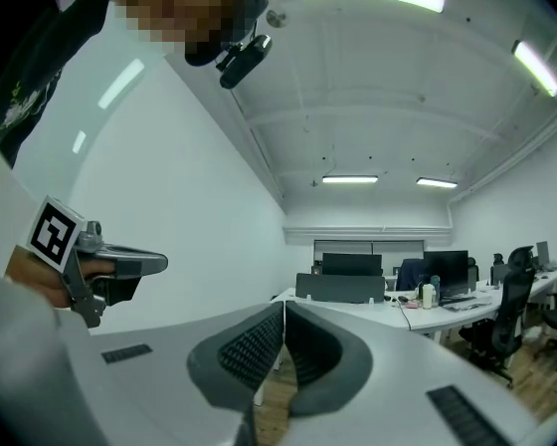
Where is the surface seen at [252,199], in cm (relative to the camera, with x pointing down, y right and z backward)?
(-36.5, -41.3, -232.2)

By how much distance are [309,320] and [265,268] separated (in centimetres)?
277.5

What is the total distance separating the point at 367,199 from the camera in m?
3.889

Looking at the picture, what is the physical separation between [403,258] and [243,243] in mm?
4404

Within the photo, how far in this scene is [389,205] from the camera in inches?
143.51

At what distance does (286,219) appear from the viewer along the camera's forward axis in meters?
4.442

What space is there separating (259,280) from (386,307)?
1.928 metres

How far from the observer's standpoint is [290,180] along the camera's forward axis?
4.082m

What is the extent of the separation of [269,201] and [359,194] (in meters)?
2.728

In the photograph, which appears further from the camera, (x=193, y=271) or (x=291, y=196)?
(x=291, y=196)

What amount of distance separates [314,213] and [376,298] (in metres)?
3.292

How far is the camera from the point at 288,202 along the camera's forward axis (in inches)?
180.94

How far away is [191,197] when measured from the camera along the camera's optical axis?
1.165 m

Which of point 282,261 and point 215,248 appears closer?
point 215,248

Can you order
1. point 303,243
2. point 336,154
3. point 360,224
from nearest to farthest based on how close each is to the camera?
point 336,154, point 360,224, point 303,243

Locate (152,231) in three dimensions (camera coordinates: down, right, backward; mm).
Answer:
(49, -813, -818)

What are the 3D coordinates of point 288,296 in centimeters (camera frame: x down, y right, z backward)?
(74.8, 10.2, -143.6)

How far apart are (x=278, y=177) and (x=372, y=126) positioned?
8.194ft

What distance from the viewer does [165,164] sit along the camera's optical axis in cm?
90.6

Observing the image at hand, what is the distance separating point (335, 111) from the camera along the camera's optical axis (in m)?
1.953

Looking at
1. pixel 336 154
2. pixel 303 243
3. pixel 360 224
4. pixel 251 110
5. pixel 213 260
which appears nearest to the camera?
pixel 213 260

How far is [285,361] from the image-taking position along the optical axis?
122.2 centimetres
